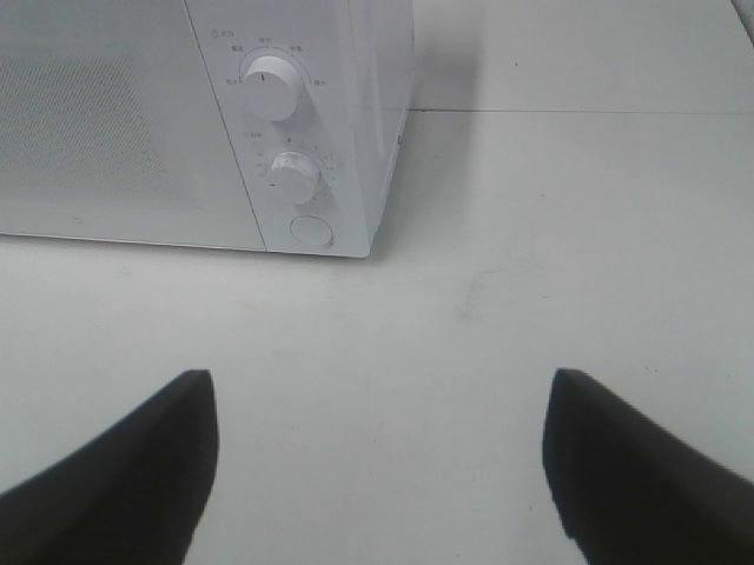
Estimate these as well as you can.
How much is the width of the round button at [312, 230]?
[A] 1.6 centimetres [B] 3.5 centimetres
[B]
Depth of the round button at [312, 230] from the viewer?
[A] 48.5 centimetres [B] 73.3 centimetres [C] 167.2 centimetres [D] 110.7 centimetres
[A]
